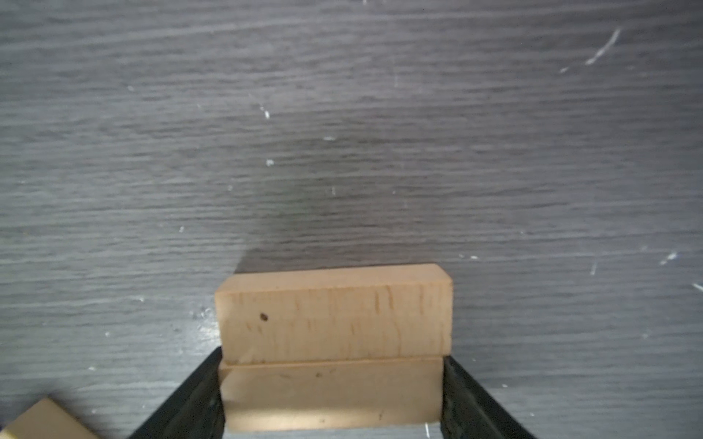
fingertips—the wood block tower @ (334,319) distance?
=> 27 mm
